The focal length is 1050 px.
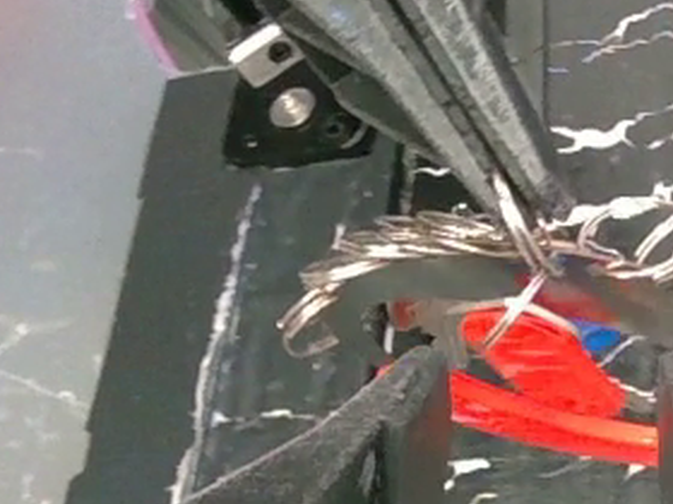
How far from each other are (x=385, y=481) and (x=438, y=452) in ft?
0.111

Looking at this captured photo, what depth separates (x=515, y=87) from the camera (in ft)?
0.589

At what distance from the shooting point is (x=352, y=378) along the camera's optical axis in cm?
40.0

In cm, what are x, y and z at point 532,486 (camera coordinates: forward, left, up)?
(34.4, -6.5, -7.8)

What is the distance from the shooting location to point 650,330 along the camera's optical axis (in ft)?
0.640

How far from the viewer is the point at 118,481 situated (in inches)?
16.84

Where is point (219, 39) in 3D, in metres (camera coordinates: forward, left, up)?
(0.521, 0.052, 0.101)

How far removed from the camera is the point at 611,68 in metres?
0.403

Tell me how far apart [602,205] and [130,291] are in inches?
8.05

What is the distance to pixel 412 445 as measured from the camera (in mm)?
120

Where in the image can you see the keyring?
(666, 243)

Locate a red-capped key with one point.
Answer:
(568,375)

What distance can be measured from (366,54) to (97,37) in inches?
15.94

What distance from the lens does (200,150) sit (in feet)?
1.607

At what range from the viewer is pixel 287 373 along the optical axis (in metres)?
0.414

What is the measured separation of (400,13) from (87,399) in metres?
0.306
